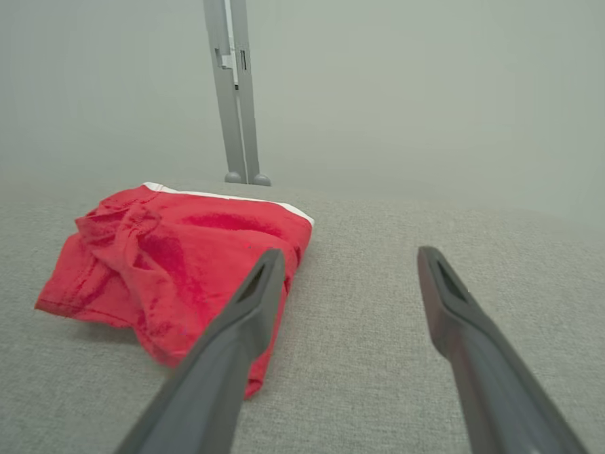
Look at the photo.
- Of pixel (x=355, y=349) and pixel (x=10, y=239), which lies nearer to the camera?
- Pixel (x=355, y=349).
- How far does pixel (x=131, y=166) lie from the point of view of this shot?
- Around 86.9 centimeters.
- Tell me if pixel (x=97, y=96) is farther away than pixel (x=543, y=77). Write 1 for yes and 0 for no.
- 1
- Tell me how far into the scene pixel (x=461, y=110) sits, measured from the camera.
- Around 66.5 centimeters.
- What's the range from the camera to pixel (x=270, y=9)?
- Around 63.7 centimeters.
